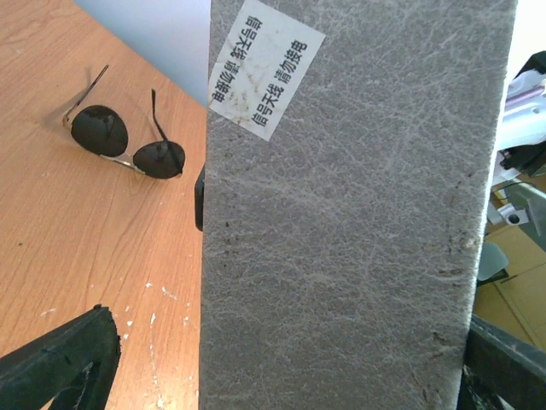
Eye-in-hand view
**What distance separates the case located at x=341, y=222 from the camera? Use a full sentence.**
The estimated depth of the case located at x=341, y=222 from the camera is 7.5 centimeters.

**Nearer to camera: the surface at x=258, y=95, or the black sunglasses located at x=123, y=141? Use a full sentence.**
Looking at the surface at x=258, y=95 and the black sunglasses located at x=123, y=141, what sits nearer the lens is the surface at x=258, y=95.

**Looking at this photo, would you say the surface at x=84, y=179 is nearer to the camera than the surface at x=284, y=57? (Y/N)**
N

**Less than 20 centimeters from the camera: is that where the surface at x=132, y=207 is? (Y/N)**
N

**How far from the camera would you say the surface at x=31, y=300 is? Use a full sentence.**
The surface at x=31, y=300 has a depth from the camera of 25.0 centimeters.

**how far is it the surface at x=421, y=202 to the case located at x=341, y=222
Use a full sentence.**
Measured in 3D, the distance from the surface at x=421, y=202 to the case located at x=341, y=222 is 1.8 centimeters.

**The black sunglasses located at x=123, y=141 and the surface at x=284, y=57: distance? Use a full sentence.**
The straight-line distance between the black sunglasses located at x=123, y=141 and the surface at x=284, y=57 is 36.0 centimeters.

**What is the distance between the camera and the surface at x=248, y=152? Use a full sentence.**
The surface at x=248, y=152 has a depth from the camera of 7.5 centimeters.

